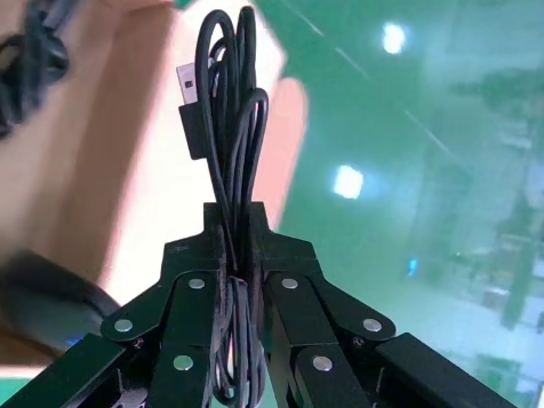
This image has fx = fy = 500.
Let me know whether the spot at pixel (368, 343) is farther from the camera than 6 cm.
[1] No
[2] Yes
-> 2
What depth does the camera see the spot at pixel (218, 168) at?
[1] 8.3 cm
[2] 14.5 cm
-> 2
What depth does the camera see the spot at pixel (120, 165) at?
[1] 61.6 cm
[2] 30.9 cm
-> 2
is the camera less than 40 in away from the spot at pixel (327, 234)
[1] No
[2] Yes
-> 2
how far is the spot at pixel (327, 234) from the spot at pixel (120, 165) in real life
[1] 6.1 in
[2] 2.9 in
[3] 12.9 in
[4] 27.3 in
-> 3
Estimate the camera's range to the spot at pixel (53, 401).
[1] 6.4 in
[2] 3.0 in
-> 2
